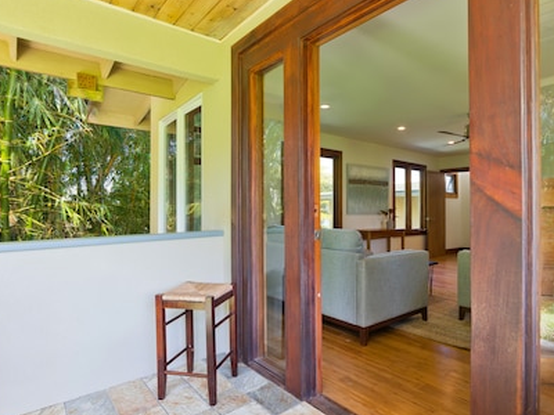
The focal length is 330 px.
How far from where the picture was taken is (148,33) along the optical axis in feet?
7.60

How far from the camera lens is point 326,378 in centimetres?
211

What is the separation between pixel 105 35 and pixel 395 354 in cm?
294

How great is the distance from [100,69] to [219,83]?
4.43ft

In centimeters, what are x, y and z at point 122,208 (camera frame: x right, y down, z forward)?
(-198, 1, 459)

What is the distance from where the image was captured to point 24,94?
135 inches

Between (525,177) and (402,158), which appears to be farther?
(402,158)

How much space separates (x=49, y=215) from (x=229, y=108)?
250cm

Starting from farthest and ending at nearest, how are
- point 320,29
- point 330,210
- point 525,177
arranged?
point 330,210 → point 320,29 → point 525,177

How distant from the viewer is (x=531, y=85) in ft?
3.05

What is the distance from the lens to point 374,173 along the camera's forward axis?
6.22 meters

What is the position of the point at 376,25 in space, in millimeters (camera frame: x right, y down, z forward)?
(709, -1267, 2238)

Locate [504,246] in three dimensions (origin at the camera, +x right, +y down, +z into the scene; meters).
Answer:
(0.73, 0.13, 0.97)

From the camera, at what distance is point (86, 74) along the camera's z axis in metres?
3.20

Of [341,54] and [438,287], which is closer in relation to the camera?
[341,54]

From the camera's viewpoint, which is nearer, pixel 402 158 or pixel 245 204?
pixel 245 204

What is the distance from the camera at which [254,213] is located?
7.45 feet

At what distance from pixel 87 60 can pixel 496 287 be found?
3517 mm

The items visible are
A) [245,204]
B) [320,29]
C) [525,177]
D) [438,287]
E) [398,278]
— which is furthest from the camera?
[438,287]

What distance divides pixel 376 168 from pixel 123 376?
534 cm

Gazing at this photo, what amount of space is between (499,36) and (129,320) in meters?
2.39

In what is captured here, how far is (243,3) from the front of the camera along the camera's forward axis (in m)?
2.14

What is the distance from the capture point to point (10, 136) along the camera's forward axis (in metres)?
3.31
